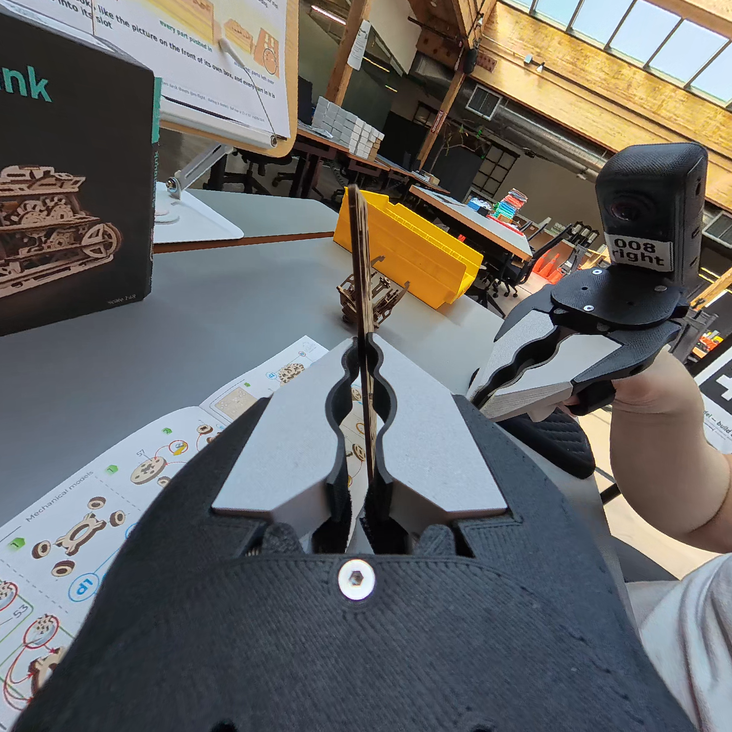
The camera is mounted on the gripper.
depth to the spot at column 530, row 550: 57 millimeters.
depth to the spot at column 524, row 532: 60 millimeters.
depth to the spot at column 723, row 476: 304 millimeters.
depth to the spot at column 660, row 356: 223 millimeters.
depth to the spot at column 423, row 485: 69 millimeters.
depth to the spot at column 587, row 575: 54 millimeters.
